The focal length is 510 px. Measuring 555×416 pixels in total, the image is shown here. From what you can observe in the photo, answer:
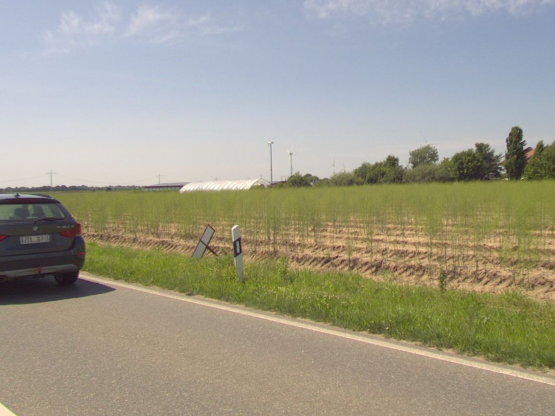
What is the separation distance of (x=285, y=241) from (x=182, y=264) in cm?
550

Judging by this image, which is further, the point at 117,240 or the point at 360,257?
the point at 360,257

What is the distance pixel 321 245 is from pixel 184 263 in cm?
473

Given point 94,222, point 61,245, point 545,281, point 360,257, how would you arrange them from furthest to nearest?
point 360,257
point 545,281
point 94,222
point 61,245

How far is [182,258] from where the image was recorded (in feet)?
32.7

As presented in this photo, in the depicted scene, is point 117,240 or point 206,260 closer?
point 117,240

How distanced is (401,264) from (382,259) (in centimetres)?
261

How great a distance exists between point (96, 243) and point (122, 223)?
397 millimetres

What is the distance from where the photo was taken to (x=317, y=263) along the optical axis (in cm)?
1171

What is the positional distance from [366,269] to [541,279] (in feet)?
11.9

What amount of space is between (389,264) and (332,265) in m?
1.56

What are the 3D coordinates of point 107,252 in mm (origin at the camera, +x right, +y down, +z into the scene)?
(-2211, 554, 6934)

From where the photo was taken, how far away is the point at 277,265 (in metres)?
10.4

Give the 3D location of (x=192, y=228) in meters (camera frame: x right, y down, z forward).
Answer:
(-2.54, 0.58, 15.74)

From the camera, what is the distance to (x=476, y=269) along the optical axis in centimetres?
896

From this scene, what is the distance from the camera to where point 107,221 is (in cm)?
695

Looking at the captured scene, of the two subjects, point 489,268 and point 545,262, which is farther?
point 545,262

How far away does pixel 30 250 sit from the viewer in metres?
6.36

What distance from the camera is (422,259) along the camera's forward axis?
12.1 metres

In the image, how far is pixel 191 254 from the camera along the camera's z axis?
526 inches

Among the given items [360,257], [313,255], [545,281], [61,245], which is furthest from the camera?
[360,257]

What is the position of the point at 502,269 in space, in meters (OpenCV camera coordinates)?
(3.97, 1.06, 8.69)

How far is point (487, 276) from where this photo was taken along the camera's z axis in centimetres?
873
